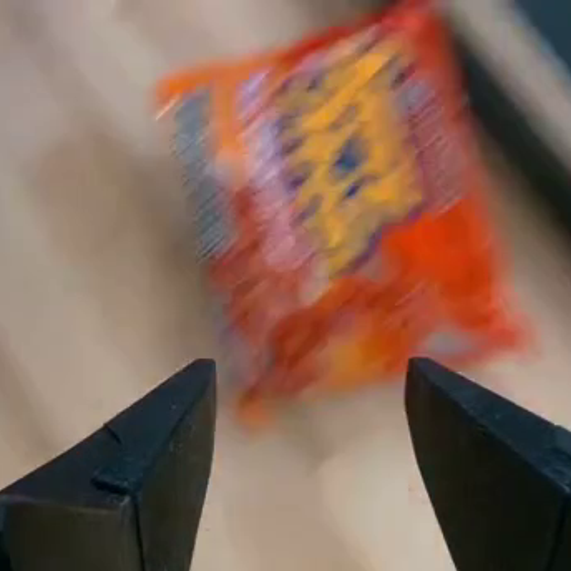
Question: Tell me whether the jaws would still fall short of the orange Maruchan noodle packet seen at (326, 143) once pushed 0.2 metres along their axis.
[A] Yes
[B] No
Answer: [B] No

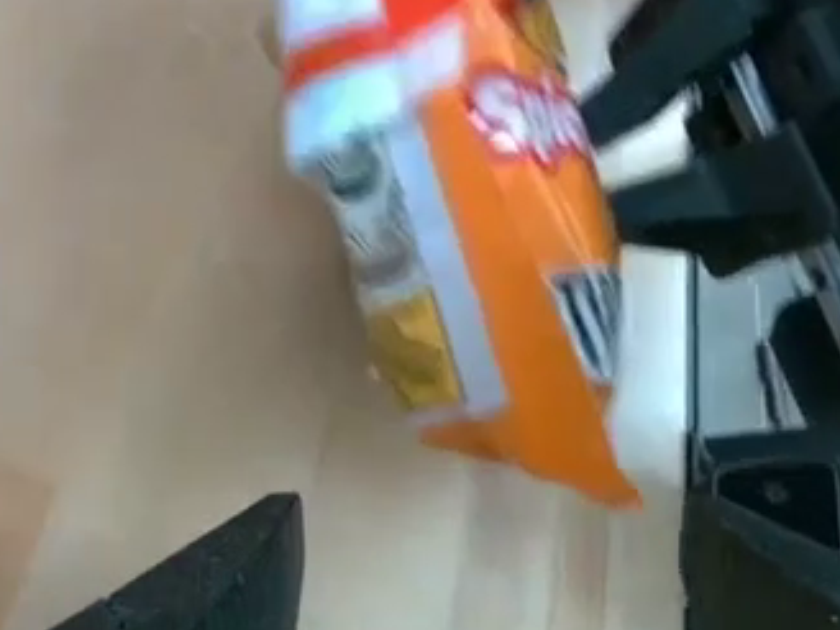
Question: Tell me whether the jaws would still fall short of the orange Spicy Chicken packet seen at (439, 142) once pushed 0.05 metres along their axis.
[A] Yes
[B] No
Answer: [B] No

